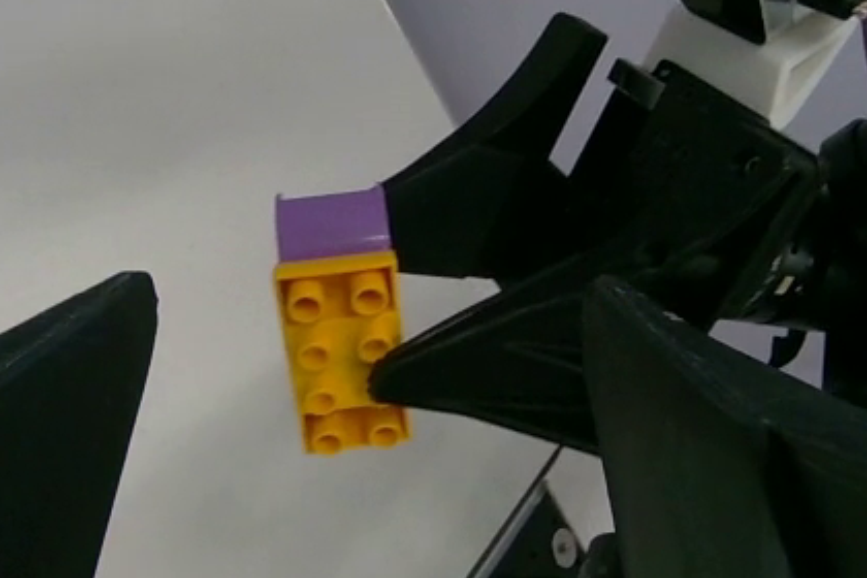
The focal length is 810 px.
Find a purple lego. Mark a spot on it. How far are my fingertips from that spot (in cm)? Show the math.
Where the fingertips would meet: pixel (362, 290), depth ≈ 14.9 cm
Purple lego: pixel (333, 226), depth ≈ 22.4 cm
Forward = object depth - fingertip depth = 22.4 - 14.9 = 7.5 cm
Right of the fingertips ≈ -1.1 cm
Down from the fingertips ≈ -0.9 cm
Distance = √(forward² + right² + down²) = √(7.5² + (-1.1)² + (-0.9)²) = 7.6 cm
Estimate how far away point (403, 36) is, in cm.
73.9
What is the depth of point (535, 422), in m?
0.224
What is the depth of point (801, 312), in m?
0.279
